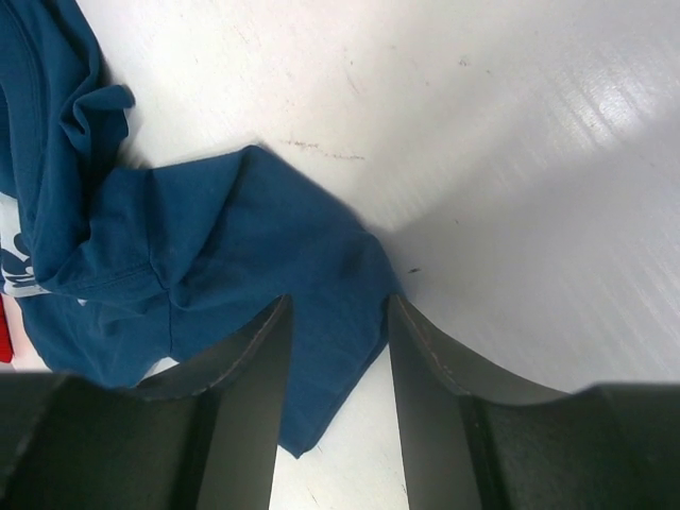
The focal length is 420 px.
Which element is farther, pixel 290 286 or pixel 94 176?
pixel 94 176

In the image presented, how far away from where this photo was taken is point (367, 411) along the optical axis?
0.207 m

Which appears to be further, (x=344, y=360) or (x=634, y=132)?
(x=344, y=360)

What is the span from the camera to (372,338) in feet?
0.608

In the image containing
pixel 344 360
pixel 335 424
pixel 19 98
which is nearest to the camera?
pixel 344 360

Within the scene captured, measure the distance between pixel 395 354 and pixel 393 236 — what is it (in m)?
0.051

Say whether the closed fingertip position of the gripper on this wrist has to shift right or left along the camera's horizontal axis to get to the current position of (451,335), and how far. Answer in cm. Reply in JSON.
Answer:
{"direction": "right", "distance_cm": 4.4}

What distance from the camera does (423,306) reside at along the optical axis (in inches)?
6.55

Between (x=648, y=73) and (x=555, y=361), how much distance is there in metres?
0.090

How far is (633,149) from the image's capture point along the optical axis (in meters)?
0.110

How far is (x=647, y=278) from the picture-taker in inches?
4.61

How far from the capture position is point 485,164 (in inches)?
5.30

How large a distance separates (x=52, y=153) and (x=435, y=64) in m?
0.219

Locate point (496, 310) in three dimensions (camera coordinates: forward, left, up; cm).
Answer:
(14.8, -5.6, -1.8)

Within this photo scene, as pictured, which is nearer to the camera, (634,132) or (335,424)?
(634,132)

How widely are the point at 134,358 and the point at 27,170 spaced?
0.543ft

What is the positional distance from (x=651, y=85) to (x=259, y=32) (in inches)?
5.62

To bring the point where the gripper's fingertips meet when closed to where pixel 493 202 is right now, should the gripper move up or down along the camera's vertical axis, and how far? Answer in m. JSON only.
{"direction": "up", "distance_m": 0.037}

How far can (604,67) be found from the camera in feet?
0.356

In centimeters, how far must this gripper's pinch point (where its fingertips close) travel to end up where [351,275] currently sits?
3.3

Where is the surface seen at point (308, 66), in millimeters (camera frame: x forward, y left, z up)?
(164, 13, 77)

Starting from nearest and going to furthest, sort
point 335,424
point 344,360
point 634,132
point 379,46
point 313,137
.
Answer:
point 634,132 → point 379,46 → point 313,137 → point 344,360 → point 335,424

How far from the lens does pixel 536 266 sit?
0.135 m

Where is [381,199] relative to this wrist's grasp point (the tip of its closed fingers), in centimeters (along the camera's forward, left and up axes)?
(1.3, -1.7, 4.2)

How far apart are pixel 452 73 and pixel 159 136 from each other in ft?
0.590

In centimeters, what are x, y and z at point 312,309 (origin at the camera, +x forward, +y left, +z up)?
(20.1, 1.4, -2.4)

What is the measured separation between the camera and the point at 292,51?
16.7cm
